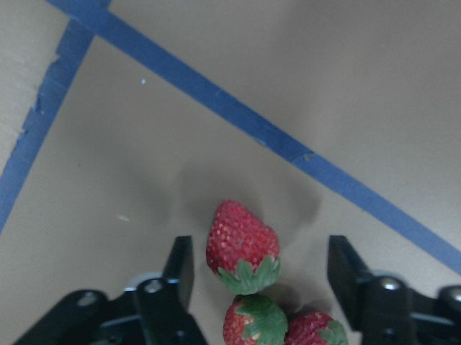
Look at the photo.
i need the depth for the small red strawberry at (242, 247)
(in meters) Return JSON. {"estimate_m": 0.140}
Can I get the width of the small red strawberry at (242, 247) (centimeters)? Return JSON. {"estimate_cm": 3.7}
